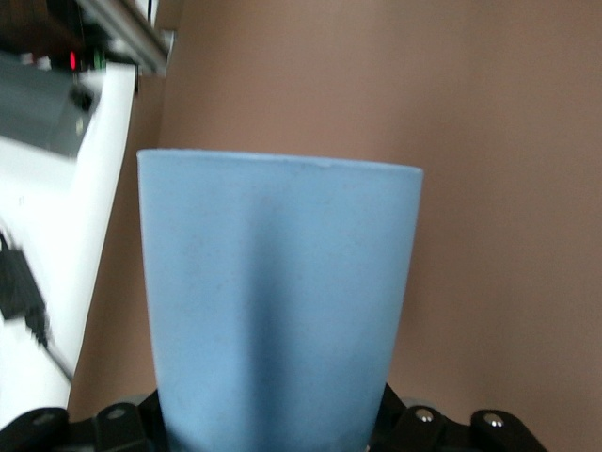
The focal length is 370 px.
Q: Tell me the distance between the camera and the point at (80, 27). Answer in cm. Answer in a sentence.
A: The photo places the point at (80, 27) at a depth of 50.6 centimetres.
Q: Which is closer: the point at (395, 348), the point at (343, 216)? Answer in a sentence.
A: Of the point at (395, 348) and the point at (343, 216), nearest the camera position is the point at (343, 216).
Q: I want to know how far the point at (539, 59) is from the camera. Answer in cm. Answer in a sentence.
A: From the lens, the point at (539, 59) is about 50.4 centimetres away.
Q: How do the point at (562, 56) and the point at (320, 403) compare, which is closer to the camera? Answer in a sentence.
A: Weighing the point at (562, 56) against the point at (320, 403) for camera distance, the nearer is the point at (320, 403).
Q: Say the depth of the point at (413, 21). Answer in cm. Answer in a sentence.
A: The distance between the lens and the point at (413, 21) is 52.9 centimetres.
